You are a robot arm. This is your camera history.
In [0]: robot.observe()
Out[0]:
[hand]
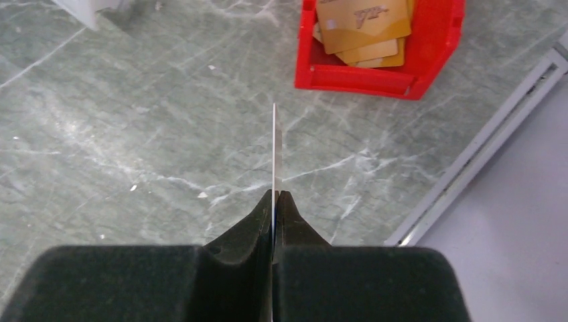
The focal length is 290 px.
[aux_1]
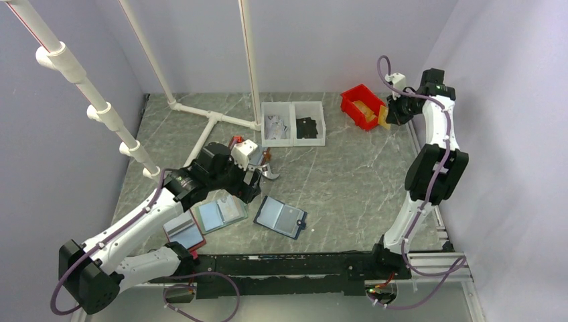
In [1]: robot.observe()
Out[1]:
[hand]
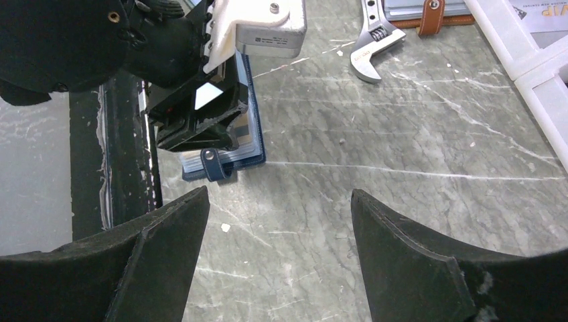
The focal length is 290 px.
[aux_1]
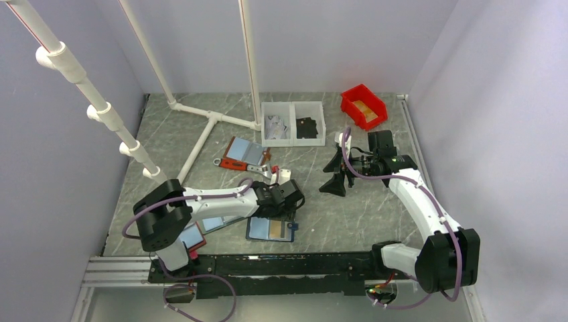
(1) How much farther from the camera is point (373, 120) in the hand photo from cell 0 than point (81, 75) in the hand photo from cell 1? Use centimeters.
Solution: 18.2 cm
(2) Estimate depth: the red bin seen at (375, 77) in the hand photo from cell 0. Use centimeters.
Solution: 25.7 cm
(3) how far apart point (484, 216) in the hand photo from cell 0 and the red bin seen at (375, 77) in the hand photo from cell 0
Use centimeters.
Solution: 19.4 cm
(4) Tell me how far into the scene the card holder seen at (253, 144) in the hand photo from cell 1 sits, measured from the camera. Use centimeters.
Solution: 32.9 cm
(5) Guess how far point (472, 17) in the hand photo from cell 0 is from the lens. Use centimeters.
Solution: 29.0 cm
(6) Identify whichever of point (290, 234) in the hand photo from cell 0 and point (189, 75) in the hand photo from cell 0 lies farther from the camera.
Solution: Point (189, 75) in the hand photo from cell 0
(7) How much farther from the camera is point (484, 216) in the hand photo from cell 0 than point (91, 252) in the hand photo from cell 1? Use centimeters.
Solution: 23.9 cm
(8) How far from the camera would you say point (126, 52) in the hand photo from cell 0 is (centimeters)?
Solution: 28.9 cm
